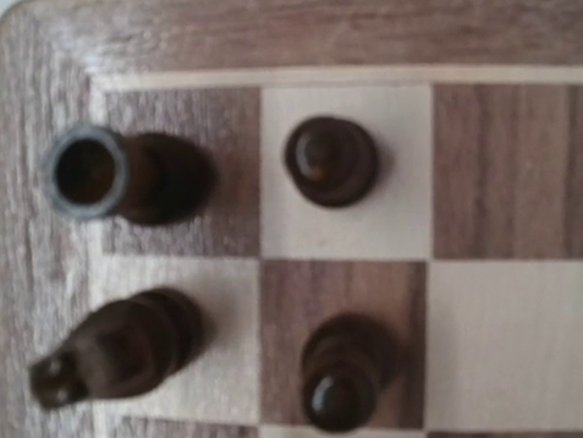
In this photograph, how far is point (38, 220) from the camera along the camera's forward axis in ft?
0.383

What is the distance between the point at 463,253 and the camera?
10.6 centimetres

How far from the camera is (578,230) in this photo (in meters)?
0.103

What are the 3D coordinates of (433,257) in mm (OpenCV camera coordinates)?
(25, 7, 106)

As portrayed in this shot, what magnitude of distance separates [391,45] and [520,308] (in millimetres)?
51

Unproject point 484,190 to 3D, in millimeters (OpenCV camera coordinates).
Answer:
(33, -5, 105)

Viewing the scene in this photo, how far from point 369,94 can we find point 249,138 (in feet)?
0.074

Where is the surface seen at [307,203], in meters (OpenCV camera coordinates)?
(0.003, -0.003, 0.109)

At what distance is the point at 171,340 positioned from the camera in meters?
0.096

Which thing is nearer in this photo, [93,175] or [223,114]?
[93,175]

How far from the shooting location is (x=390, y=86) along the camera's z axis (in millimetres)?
107

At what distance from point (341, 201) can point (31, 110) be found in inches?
2.50

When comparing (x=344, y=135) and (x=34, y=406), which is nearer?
(x=344, y=135)

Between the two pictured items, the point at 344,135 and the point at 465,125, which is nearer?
the point at 344,135

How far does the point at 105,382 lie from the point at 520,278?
70 millimetres

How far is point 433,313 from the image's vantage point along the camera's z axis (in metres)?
0.107

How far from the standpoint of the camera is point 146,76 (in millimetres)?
112

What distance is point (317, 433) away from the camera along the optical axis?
0.110m

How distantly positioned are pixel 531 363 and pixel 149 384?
65 mm

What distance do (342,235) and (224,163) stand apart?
25 mm

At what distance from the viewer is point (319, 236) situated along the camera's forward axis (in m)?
0.109
